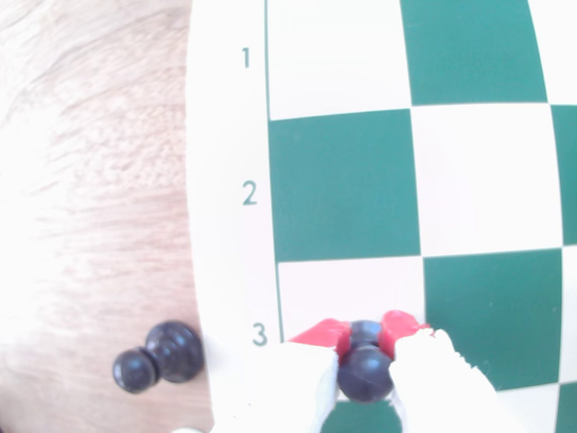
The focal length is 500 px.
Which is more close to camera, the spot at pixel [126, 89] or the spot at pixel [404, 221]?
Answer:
the spot at pixel [404, 221]
